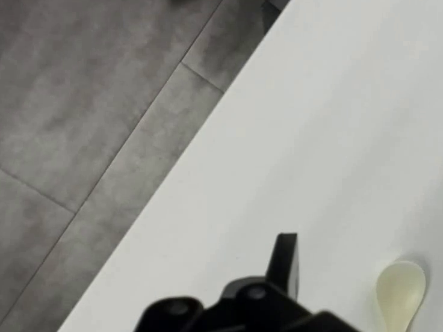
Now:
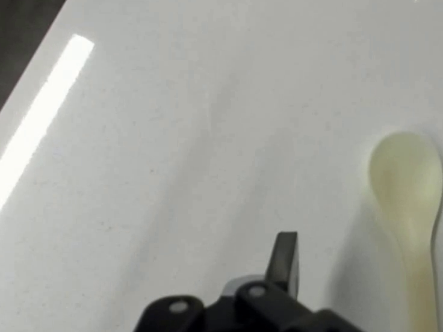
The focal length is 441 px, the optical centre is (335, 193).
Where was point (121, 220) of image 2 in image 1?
[215, 289]
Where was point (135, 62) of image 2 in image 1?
[238, 189]
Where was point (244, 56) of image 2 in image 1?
[311, 193]
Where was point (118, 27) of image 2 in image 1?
[230, 163]
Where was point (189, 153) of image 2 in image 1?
[264, 253]
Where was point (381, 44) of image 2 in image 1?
[405, 196]
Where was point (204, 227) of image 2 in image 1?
hidden
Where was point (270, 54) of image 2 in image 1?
[328, 194]
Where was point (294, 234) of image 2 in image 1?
on the gripper
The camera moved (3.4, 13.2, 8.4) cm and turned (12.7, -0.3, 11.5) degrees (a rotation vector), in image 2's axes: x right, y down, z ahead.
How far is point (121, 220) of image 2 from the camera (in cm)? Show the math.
Match in image 1: (215, 289)
Lens distortion: small
Without the rotation = (215, 289) rotated by (-12.7, 0.3, -11.5) degrees = (241, 422)
Parallax in y = 422 - 220 = 202 px
Pixels from centre = 422 - 193 = 229 px
Depth = (focal length · move down - pixels from centre · move ahead) / parallax = (441 · 13.2 - 229 · 8.4) / 202 = (5821.2 - 1923.6) / 202 = 3897.6 / 202 = 19.3 cm
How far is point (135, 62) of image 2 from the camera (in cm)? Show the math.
Match in image 1: (238, 189)
Lens distortion: small
Without the rotation = (238, 189) rotated by (-12.7, 0.3, -11.5) degrees = (249, 307)
Parallax in y = 307 - 62 = 245 px
Pixels from centre = 307 - 193 = 114 px
Depth = (focal length · move down - pixels from centre · move ahead) / parallax = (441 · 13.2 - 114 · 8.4) / 245 = (5821.2 - 957.6) / 245 = 4863.6 / 245 = 19.9 cm
